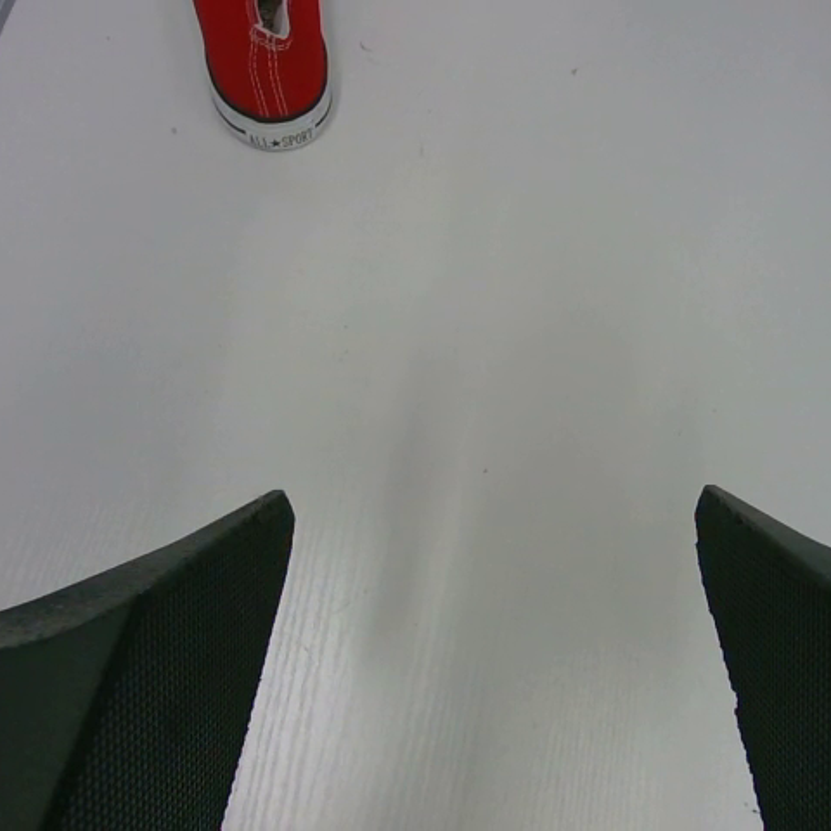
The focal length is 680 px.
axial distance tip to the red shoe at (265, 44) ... 26.9 cm
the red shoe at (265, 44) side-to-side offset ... 11.0 cm left
